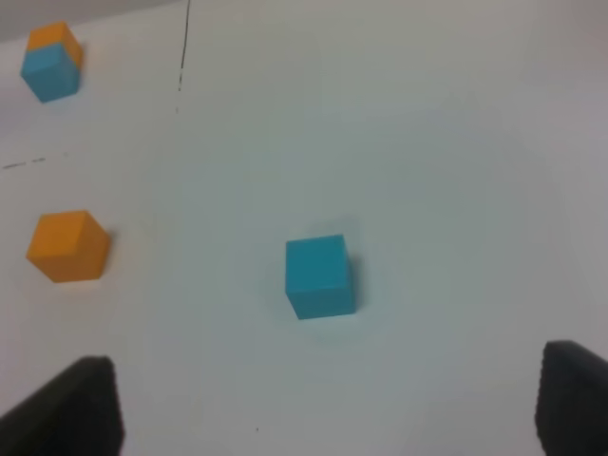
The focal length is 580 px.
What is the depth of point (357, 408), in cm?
36.0
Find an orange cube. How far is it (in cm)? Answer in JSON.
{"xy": [66, 247], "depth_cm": 43.2}
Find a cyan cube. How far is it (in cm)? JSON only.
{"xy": [320, 275], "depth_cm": 37.2}
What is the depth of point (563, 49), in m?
0.51
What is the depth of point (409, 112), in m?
0.50
